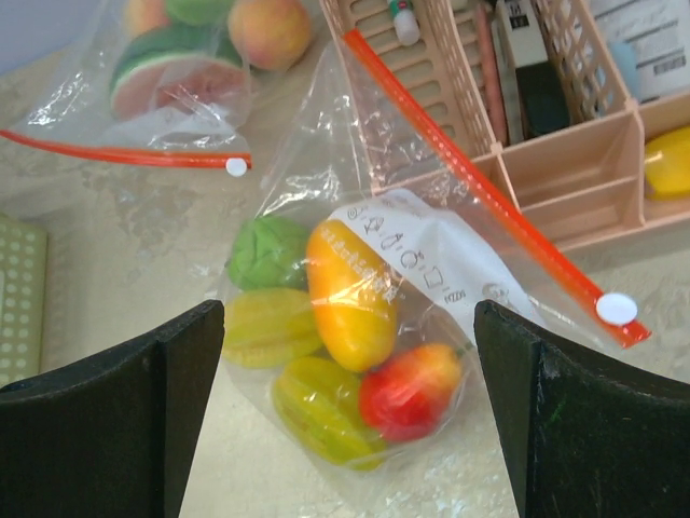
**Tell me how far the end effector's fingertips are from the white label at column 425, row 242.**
9.0 cm.

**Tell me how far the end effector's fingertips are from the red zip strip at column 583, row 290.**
11.9 cm.

